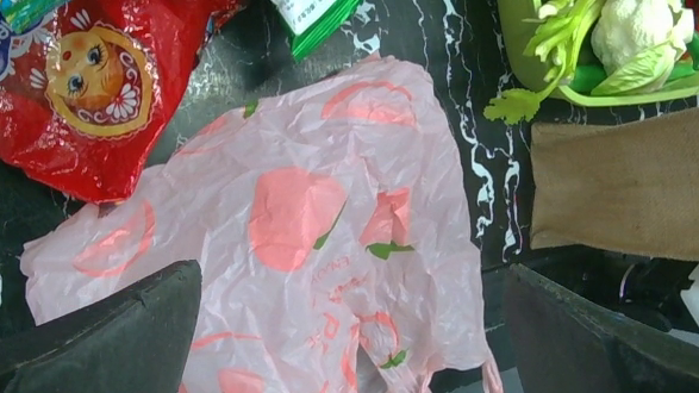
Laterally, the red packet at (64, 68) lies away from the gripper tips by 17.8 centimeters left.
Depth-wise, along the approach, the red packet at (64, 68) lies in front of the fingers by 18.8 centimeters.
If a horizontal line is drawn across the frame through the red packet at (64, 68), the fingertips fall below it.
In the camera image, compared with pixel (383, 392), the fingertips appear higher.
